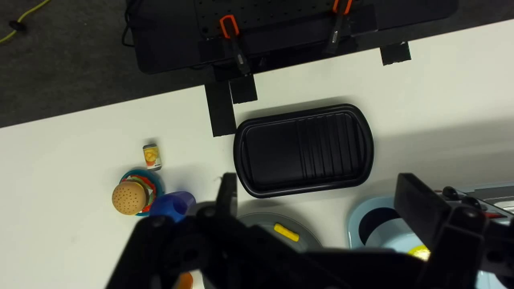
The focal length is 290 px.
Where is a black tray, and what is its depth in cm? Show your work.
Position in the image: (304, 149)
Edges: (234, 161), (372, 141)
Apparent span = sqrt((372 - 234)**2 + (161 - 141)**2) = 139 px
Physical span ~ 26.1 cm
Distance = focal length * physical span / apparent span = 290 * 26.1 / 139 = 54.5 cm
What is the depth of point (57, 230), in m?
0.668
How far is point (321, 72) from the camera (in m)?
0.558
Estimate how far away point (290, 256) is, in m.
0.085
